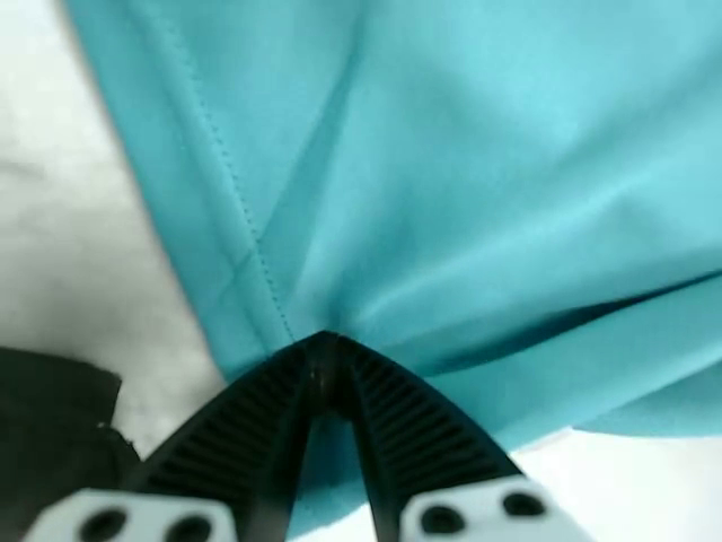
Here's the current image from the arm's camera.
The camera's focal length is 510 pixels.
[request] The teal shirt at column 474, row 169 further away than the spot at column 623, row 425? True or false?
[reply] False
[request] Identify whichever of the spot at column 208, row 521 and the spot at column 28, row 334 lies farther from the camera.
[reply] spot at column 28, row 334
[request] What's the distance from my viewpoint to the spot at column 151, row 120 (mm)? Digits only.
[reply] 92
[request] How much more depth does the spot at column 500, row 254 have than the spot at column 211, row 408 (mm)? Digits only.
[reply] 25
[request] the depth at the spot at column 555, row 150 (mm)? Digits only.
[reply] 109
